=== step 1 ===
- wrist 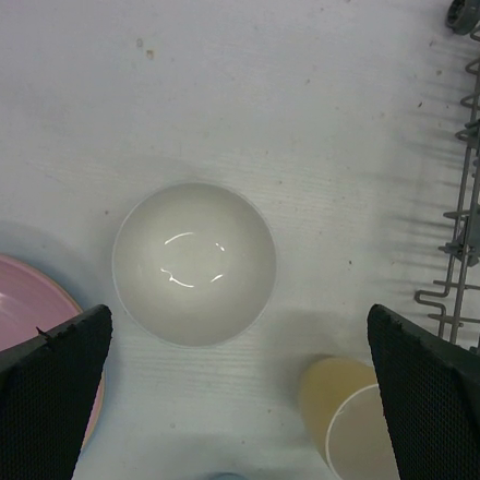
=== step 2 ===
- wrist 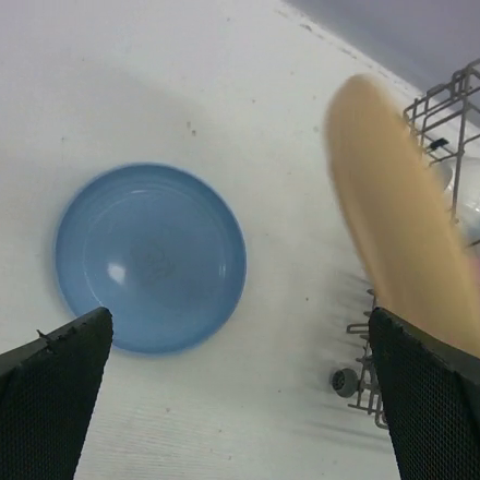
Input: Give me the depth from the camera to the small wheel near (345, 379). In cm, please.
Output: 51.2 cm
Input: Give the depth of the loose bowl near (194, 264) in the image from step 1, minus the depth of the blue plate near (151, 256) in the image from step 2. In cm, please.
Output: -9.3 cm
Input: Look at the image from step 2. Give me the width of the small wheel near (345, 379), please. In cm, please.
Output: 3.5 cm
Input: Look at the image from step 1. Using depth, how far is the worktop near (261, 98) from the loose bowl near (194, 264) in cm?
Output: 15.1 cm
